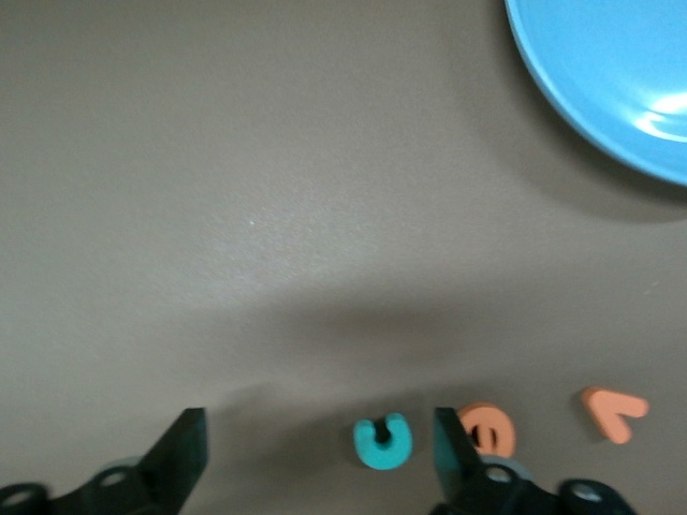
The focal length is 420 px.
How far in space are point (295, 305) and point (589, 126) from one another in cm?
14.7

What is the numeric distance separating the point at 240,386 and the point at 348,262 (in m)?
0.075

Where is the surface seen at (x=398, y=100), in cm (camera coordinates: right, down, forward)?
(2.5, -7.7, 19.6)

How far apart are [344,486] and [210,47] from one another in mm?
214

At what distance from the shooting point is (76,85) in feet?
0.636

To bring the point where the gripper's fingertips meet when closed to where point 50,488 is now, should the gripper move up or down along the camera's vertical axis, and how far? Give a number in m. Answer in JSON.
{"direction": "down", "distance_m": 0.040}

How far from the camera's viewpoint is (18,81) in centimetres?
19.3

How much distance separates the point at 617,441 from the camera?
0.185 metres

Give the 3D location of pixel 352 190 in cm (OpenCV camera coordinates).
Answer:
(0.3, -3.3, 19.4)

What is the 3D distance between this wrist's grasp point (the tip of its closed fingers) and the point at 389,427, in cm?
3.7

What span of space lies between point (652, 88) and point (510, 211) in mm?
89

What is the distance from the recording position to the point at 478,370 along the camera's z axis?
0.192m

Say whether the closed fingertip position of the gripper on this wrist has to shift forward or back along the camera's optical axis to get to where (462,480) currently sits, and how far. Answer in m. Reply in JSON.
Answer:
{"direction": "back", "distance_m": 0.051}

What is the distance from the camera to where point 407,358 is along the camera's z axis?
191 mm

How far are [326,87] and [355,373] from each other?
13.5 centimetres

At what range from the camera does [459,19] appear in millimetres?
198

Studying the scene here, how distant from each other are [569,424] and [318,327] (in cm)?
12.5

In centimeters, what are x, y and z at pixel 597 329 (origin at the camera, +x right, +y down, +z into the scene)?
(11.7, 3.2, 19.4)

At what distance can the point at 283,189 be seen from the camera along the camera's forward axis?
0.635 feet

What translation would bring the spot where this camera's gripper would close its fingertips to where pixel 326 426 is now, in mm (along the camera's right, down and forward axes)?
(1, 13, 25)

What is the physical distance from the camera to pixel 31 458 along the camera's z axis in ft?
0.611

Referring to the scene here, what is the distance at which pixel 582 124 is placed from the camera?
170 mm
